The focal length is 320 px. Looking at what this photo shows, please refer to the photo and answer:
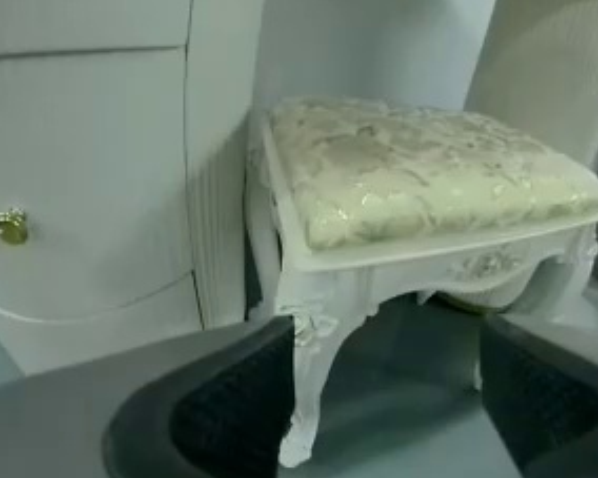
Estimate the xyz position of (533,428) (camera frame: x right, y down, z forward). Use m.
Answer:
(0.056, 0.055, 0.067)

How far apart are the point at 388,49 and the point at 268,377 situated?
80.9 cm

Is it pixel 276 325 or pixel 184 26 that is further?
pixel 184 26

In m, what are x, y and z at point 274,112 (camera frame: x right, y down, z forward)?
(-0.030, -0.131, 0.327)

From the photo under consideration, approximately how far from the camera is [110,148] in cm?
24.4

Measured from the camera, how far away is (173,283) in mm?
374

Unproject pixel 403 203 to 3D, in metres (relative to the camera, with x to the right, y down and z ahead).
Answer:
(0.065, -0.021, 0.194)

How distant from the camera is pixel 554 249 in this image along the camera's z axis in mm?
261

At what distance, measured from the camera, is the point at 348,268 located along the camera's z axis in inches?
7.93

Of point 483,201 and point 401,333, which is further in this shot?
point 401,333

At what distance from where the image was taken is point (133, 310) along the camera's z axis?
1.152 feet

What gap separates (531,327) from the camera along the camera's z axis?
0.076 meters

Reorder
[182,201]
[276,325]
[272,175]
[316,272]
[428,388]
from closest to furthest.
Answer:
[276,325]
[316,272]
[272,175]
[182,201]
[428,388]

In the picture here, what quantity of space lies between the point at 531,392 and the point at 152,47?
0.293 meters

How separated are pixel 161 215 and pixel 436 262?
0.254 metres

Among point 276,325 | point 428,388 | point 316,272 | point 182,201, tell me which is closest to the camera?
point 276,325

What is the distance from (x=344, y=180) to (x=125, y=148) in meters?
0.181

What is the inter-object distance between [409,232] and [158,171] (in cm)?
22.4

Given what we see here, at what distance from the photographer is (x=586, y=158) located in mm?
407

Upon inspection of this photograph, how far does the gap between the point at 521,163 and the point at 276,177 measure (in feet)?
0.730

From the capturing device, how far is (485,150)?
25.5cm

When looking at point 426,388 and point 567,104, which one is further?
point 426,388

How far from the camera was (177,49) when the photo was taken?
0.234m
